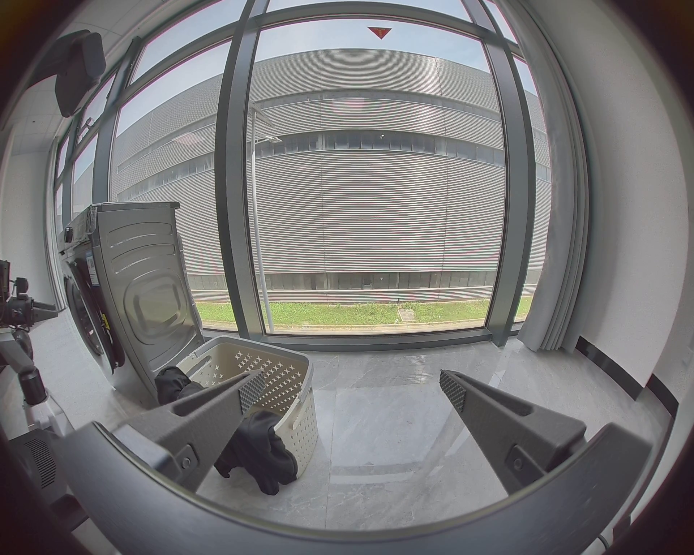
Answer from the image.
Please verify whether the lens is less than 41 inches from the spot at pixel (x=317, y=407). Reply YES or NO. YES.
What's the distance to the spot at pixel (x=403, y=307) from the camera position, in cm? 102.4 centimetres.
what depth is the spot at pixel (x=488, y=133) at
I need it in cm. 71.7 centimetres.
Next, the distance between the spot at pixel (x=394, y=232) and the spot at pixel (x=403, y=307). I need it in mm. 421 millimetres.
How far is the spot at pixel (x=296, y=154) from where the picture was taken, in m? 0.779 metres.
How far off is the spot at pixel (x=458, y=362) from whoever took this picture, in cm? 85.8 centimetres.
